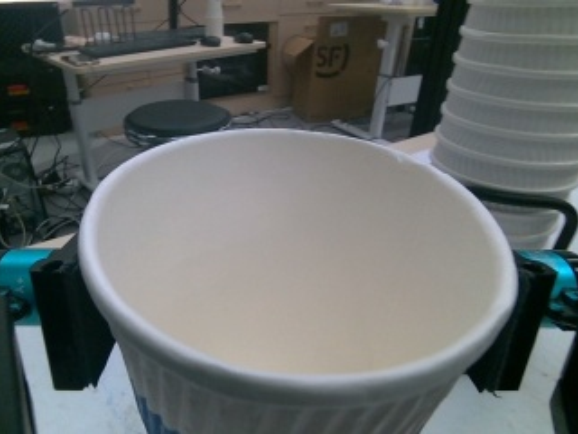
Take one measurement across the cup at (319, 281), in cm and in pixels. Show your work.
True span ≈ 6.9 cm
Endpoints: (85, 281), (515, 281)
Apparent span = 515 − 85 = 430 px
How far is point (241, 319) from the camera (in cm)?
10.9
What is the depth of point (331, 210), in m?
0.095
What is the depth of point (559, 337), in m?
0.287
